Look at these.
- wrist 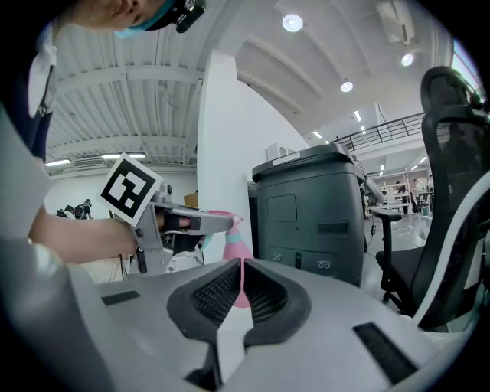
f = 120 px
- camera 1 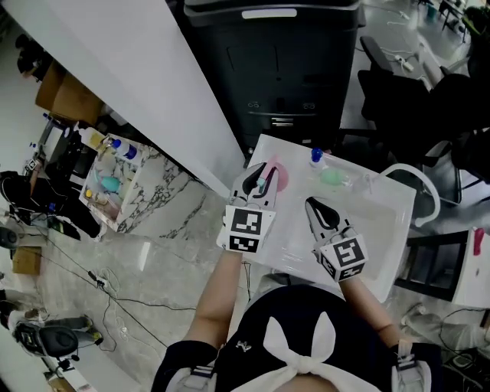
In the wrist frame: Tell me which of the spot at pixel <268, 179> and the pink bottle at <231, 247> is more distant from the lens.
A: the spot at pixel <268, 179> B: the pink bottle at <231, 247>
A
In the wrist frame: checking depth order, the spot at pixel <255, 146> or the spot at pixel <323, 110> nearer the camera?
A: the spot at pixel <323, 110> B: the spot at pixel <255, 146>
B
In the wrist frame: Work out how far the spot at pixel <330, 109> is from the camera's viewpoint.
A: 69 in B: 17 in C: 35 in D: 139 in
D
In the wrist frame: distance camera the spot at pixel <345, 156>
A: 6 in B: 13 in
B
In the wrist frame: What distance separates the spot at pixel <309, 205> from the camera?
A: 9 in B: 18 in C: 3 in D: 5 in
B
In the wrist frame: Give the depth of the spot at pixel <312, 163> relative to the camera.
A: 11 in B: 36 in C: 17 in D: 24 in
C
